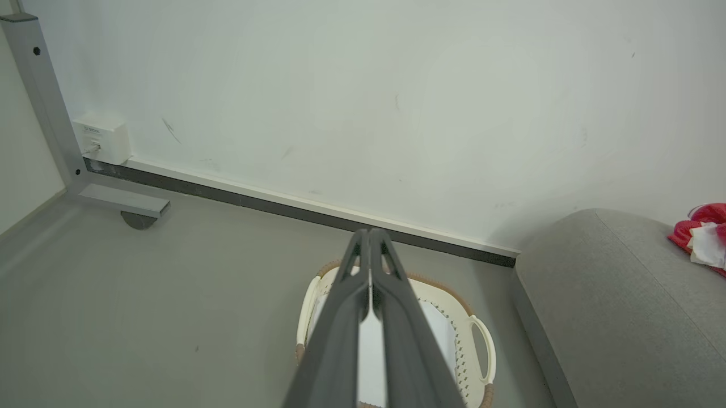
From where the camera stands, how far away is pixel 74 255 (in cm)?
51.8

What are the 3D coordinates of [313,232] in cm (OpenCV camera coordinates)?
(-13.6, 4.5, 75.6)

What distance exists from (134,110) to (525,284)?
38.84 inches

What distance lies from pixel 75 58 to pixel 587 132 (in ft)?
3.62

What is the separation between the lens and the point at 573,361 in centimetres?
49.9

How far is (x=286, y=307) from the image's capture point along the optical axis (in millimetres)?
568

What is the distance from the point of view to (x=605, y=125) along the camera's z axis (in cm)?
59.9

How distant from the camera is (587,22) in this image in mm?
481

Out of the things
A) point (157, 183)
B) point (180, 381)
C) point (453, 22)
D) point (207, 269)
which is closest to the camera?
point (180, 381)

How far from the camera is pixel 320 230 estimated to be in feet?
2.52

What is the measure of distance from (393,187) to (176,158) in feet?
1.78

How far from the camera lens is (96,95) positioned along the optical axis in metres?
0.57

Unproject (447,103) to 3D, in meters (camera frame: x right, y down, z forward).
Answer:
(0.175, -0.236, 0.581)

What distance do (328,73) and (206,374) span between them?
0.58 m

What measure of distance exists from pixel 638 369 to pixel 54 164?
105.3 centimetres

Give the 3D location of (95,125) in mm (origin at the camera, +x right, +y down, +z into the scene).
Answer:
(-580, -196, 571)

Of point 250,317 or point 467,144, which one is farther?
point 467,144

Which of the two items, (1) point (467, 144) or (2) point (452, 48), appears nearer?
(2) point (452, 48)

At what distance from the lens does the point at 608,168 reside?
0.67 metres

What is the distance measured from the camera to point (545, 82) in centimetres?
54.9

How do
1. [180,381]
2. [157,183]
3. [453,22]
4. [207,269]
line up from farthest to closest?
[157,183]
[207,269]
[453,22]
[180,381]

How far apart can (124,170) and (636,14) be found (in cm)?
114.2

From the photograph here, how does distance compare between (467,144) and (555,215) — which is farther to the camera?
(555,215)
